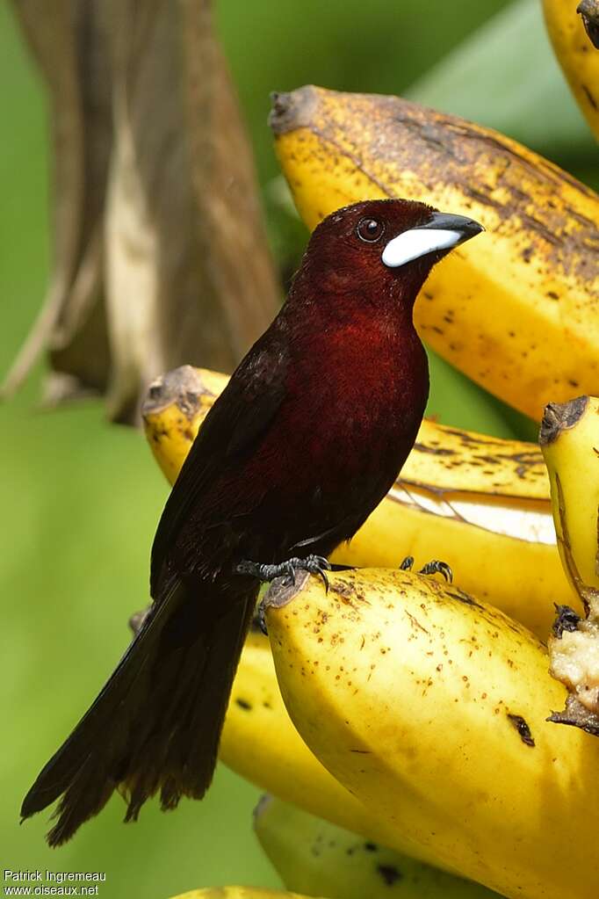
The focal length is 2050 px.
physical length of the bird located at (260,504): 17 cm
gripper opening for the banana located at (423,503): 3 cm
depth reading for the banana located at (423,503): 47 cm
